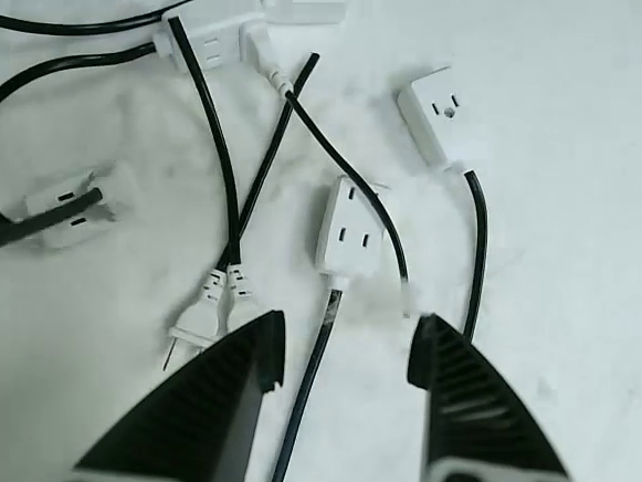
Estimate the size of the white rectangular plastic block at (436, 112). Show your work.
True size ≈ 4.7 cm
Endpoints: (421, 79), (458, 159)
Size in the image = √((458 - 421)² + (159 - 79)²) = 88 px
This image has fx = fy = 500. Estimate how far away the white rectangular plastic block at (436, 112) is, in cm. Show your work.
Depth = focal length · true size / size in the image = 500 · 4.7 / 88 = 26.7 cm
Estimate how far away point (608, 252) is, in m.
0.285
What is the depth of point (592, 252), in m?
0.284
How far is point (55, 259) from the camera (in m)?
0.243
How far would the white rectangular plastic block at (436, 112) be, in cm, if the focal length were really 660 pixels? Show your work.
Depth = focal length · true size / size in the image = 660 · 4.7 / 88 = 35.2 cm
